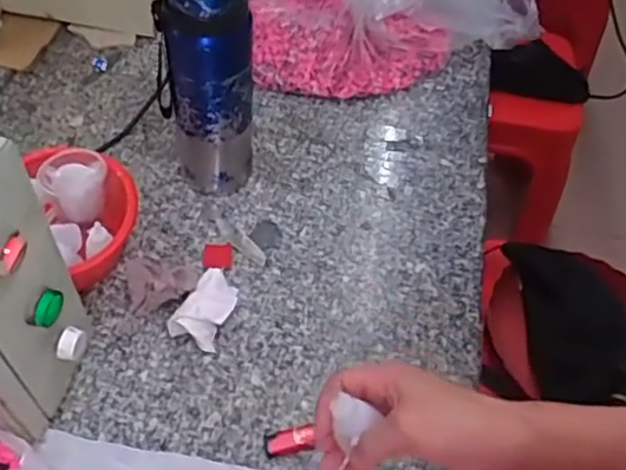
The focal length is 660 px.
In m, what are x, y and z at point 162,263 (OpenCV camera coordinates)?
(-0.155, 0.028, 0.689)

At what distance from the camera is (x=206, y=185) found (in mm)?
737

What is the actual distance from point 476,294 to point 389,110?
267 mm

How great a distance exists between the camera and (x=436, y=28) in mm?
860

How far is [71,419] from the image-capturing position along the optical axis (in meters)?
0.598

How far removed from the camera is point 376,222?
29.05 inches

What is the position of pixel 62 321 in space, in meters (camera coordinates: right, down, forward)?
(-0.206, 0.070, 0.556)

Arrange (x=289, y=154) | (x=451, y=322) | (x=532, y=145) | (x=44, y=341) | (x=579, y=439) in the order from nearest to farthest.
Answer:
(x=579, y=439) < (x=44, y=341) < (x=451, y=322) < (x=289, y=154) < (x=532, y=145)

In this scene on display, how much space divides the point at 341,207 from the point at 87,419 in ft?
1.091

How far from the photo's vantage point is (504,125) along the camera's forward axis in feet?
3.837

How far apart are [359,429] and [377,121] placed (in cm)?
45.4

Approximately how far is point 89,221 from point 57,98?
0.720 feet

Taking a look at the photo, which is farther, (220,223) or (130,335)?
(220,223)

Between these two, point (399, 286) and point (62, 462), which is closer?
point (62, 462)

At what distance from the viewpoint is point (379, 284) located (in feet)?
2.284

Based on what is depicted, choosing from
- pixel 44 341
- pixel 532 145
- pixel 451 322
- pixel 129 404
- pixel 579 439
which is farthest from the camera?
pixel 532 145

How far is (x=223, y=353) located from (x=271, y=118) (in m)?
0.306

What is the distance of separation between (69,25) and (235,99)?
387 millimetres

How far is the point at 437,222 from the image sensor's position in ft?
2.433

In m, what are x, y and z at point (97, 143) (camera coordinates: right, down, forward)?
(-0.253, -0.108, 0.770)

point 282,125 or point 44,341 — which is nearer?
point 44,341

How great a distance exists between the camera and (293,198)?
2.445ft

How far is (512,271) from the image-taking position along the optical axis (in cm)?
96.3
